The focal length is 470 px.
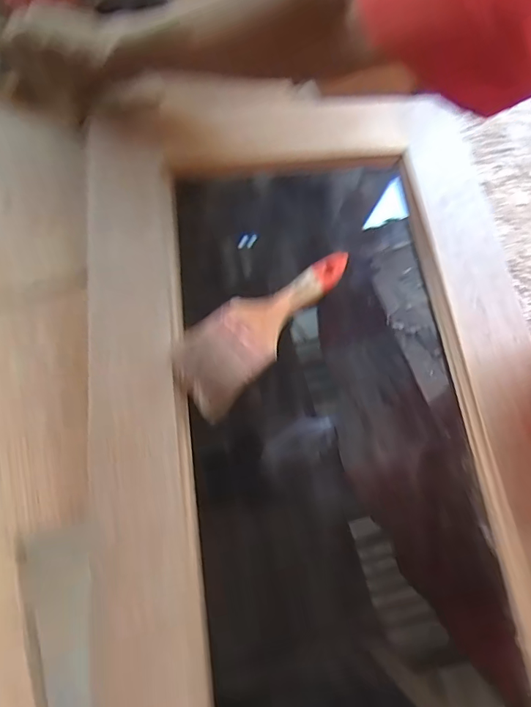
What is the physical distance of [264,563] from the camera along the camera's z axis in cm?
63.7

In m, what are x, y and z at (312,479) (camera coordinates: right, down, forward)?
(0.070, 0.188, 0.718)

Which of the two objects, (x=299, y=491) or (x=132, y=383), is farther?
(x=299, y=491)

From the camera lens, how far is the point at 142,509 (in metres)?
0.408

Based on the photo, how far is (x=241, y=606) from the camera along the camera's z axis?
59.6 centimetres

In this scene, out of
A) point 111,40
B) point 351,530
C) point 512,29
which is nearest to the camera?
point 512,29

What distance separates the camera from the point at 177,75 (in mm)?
454

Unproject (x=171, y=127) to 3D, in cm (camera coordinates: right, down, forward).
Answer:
(-9.6, -23.0, 46.2)

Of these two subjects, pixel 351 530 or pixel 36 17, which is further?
pixel 351 530

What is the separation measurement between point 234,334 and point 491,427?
24.3 centimetres

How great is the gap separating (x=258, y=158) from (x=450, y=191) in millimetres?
205

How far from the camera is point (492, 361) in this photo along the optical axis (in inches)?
17.06

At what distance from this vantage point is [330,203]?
51.4 centimetres

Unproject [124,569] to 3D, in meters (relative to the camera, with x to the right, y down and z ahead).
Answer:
(-0.117, 0.178, 0.395)

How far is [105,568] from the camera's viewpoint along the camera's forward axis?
0.396 m

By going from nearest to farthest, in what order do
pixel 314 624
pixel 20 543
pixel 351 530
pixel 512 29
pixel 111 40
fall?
pixel 512 29, pixel 20 543, pixel 111 40, pixel 314 624, pixel 351 530

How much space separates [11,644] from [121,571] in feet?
0.304

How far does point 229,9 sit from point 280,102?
0.102 m

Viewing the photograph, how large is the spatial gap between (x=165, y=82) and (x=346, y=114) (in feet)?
0.643

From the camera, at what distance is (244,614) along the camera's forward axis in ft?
1.931

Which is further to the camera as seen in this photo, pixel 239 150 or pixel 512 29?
pixel 239 150

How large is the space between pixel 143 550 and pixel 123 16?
1.600 feet

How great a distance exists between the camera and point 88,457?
409 millimetres
